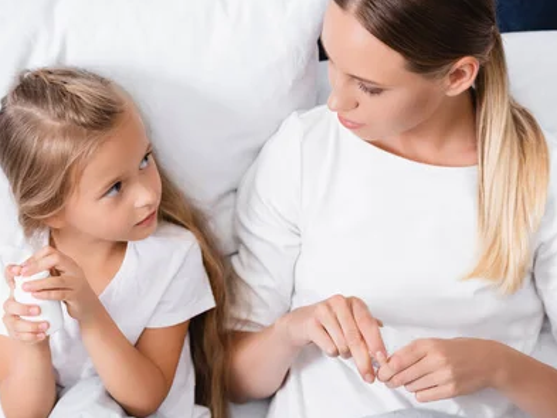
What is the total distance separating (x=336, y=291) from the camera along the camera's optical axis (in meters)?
1.39

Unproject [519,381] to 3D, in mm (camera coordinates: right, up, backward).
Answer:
(282, -203, -1308)

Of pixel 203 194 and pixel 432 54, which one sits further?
pixel 203 194

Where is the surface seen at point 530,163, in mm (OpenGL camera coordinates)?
(306, 55, -1357)

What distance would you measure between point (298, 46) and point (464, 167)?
272 mm

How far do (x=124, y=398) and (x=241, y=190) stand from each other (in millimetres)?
314

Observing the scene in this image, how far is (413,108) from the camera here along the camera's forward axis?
4.25 feet

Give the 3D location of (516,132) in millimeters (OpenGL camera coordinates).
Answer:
(291, 94, -1371)

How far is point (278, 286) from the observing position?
1423 mm

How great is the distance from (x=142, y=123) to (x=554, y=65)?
59 cm

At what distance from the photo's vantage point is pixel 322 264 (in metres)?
1.39

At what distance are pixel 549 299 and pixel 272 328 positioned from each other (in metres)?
0.35

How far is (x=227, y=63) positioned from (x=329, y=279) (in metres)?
0.31

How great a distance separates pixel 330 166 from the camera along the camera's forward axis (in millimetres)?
1398

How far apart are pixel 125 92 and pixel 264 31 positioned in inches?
8.3

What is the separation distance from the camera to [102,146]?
4.14ft

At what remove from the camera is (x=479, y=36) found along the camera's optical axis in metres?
1.28

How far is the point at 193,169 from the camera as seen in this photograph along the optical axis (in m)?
1.46

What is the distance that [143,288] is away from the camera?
1.37m
